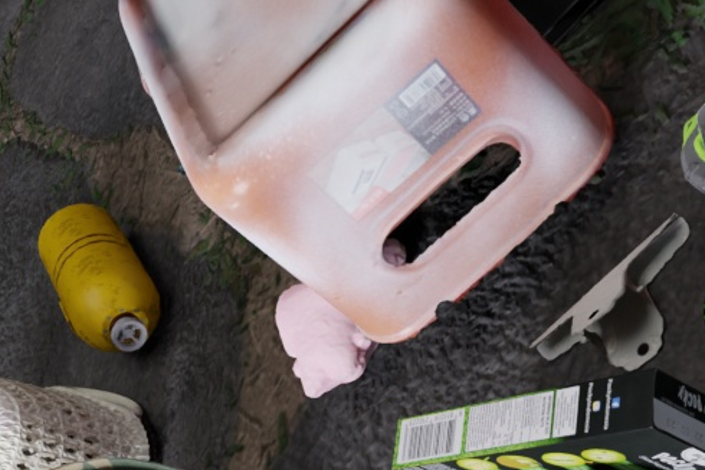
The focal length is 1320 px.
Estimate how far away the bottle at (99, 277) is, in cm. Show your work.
Edges: (55, 211), (138, 350)
Actual size ≈ 12.7 cm
Apparent size = √((138 − 55)² + (350 − 211)²) = 162 px
Distance = focal length × actual size / apparent size = 1320 × 12.7 / 162 = 103.5 cm
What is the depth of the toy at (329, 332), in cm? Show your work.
Edges: (275, 324), (406, 261)
Actual size ≈ 8.6 cm
Apparent size = √((406 − 275)² + (324 − 261)²) = 145 px
Distance = focal length × actual size / apparent size = 1320 × 8.6 / 145 = 78.3 cm
